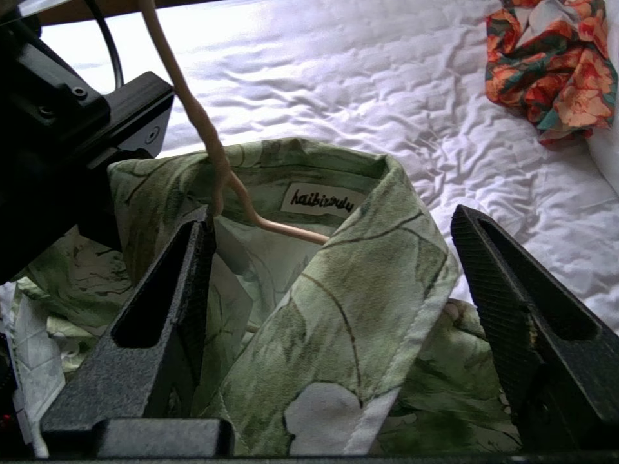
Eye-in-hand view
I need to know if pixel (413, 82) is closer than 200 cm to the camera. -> Yes.
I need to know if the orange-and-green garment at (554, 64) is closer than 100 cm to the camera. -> Yes.
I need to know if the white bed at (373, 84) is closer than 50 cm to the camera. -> No.
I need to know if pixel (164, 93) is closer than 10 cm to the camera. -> No.
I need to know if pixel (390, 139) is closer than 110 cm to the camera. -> Yes.
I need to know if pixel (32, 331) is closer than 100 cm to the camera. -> Yes.
